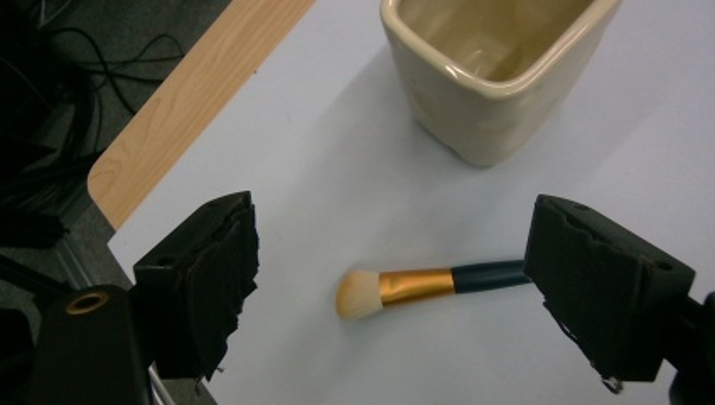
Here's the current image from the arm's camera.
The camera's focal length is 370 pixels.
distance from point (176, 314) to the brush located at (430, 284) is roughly 18.2 centimeters
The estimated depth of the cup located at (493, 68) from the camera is 25.5 centimeters.
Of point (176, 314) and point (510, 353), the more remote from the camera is point (510, 353).
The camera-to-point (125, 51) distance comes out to 130.4 centimeters.
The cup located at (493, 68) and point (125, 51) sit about 147.1 centimeters from each other.
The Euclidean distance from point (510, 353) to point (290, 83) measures 25.2 centimeters.
